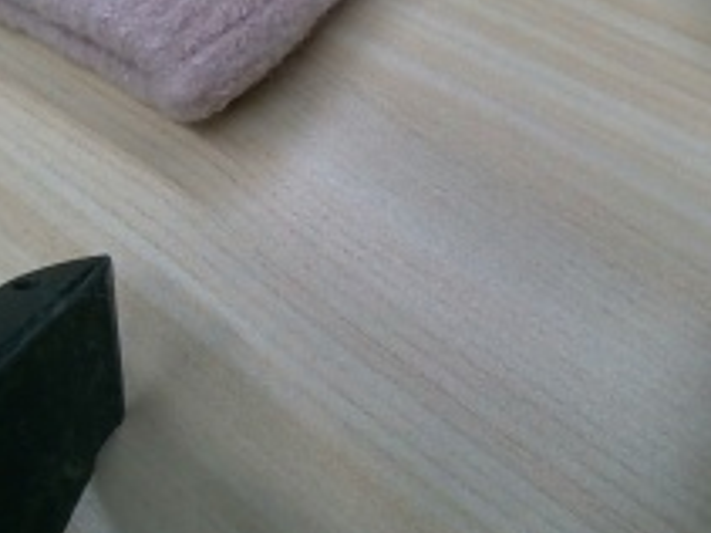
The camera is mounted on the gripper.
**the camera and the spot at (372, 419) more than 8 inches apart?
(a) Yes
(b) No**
b

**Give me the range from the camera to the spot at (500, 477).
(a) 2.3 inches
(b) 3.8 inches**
b

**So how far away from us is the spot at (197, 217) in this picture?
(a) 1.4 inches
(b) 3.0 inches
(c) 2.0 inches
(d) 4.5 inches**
d

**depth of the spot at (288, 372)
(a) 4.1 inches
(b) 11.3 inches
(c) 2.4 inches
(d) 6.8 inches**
a

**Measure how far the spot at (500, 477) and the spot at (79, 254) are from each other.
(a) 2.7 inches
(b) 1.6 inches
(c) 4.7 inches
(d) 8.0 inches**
a

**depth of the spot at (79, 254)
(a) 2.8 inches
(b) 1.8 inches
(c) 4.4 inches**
c

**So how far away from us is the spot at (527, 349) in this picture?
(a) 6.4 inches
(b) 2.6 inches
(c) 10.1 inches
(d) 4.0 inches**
d

